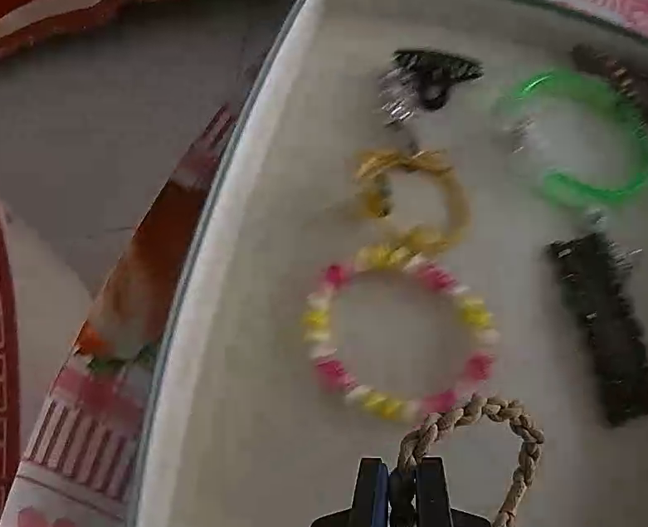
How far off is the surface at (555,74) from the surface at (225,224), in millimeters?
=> 176 mm
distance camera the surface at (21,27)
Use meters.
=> 0.941 m
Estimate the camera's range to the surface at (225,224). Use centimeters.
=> 20.1 cm
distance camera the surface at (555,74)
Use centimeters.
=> 22.9 cm
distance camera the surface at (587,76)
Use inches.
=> 9.1 in
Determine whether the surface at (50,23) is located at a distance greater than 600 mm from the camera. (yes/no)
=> Yes
